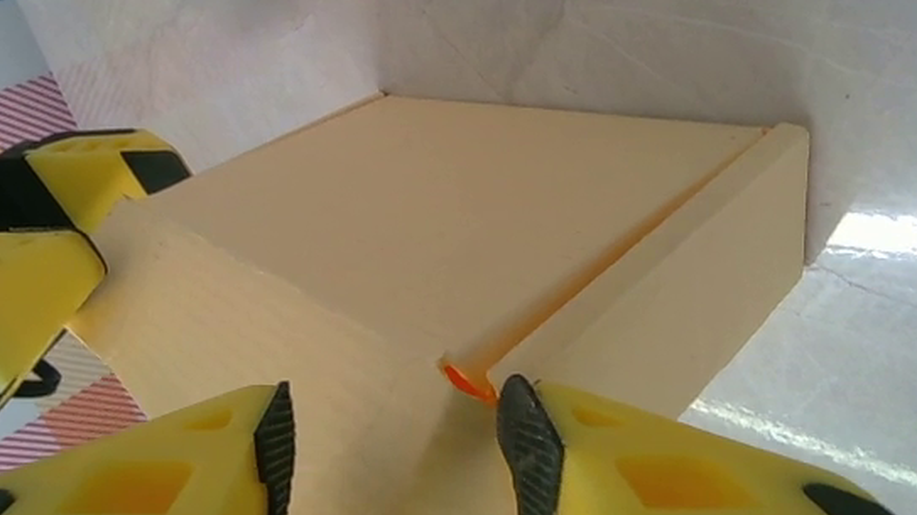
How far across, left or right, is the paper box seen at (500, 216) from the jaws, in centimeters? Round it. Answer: 2 centimeters right
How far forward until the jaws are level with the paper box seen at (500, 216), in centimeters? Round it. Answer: approx. 5 centimeters
